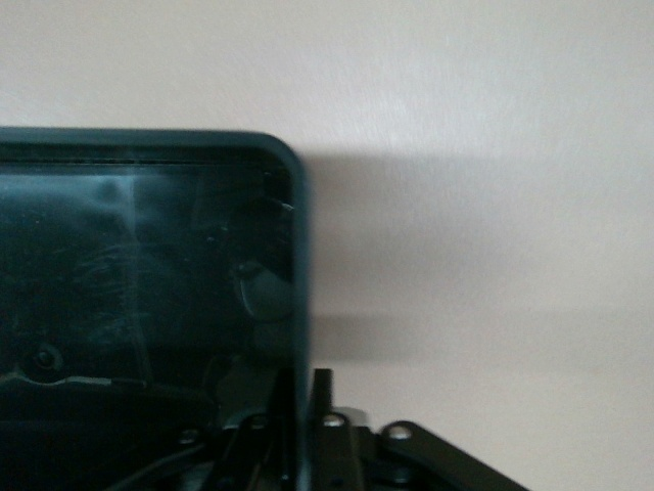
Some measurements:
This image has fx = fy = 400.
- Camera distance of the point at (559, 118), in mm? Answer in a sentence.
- The point at (559, 118) lies at roughly 187 millimetres from the camera.
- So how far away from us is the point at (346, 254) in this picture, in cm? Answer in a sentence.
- The distance between the lens and the point at (346, 254) is 20.6 centimetres.
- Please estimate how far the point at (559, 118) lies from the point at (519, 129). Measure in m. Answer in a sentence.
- The straight-line distance between the point at (559, 118) and the point at (519, 129) is 0.019 metres.
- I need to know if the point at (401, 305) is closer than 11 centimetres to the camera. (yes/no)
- no
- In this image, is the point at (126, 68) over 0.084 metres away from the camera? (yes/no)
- yes
